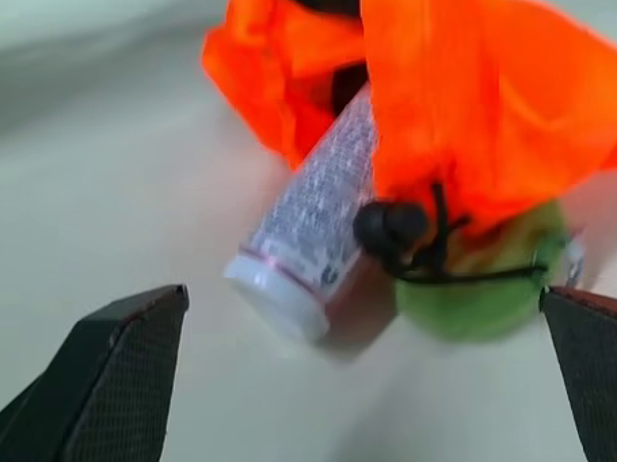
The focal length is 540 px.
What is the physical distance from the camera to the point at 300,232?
15.6 centimetres

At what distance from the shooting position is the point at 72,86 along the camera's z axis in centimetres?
25.0

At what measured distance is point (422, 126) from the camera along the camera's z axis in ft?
0.462

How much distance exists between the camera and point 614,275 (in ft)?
0.588

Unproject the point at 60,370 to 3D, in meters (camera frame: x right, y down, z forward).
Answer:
(-0.031, 0.017, 0.065)

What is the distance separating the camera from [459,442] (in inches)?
5.76

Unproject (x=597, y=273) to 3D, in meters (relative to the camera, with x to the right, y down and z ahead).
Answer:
(0.099, 0.014, 0.180)

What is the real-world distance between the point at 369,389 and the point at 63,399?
11.1cm

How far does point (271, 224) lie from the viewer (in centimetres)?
16.1

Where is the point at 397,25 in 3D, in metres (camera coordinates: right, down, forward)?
(0.023, -0.052, 0.136)

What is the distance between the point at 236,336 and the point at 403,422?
58mm

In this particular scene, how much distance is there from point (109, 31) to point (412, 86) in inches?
7.77

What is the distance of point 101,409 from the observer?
0.063m

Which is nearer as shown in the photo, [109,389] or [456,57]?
[109,389]

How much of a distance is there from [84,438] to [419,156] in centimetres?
10.9

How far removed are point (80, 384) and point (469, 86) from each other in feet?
0.407

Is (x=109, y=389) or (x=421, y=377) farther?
(x=421, y=377)

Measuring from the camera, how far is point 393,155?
0.477ft

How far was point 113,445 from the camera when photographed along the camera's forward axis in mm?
66

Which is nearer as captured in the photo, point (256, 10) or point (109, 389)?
point (109, 389)

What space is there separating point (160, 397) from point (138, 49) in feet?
0.726
